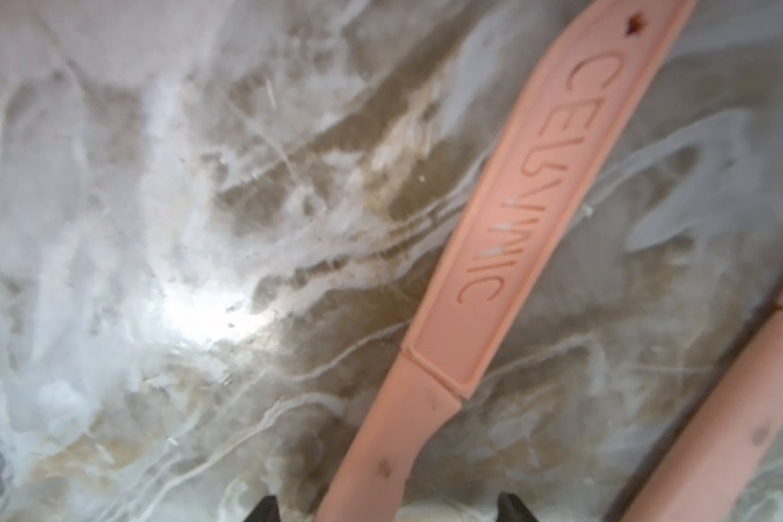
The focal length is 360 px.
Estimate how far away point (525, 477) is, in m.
0.100
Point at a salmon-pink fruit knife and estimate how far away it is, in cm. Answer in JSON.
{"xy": [589, 80], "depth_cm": 6.3}
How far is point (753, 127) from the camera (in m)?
0.072
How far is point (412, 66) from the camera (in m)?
0.068
